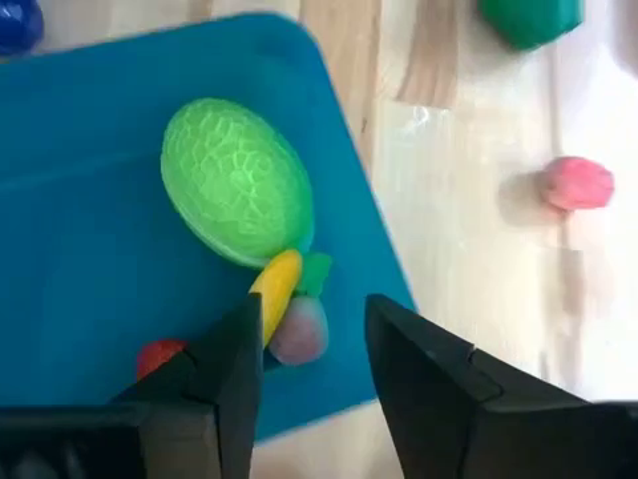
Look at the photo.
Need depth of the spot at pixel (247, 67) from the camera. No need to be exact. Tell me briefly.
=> 0.16 m, roughly.
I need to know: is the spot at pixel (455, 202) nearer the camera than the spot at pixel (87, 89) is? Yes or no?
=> no
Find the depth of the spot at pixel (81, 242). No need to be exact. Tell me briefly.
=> I'd estimate 0.17 m.
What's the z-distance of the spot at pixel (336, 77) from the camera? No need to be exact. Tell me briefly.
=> I'd say 0.22 m.
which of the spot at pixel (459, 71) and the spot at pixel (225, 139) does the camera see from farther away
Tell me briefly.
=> The spot at pixel (459, 71) is the more distant one.
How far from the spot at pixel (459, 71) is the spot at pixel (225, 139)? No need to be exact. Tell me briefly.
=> I get 0.15 m.
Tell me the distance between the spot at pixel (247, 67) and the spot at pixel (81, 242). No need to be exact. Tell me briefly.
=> Close to 0.10 m.
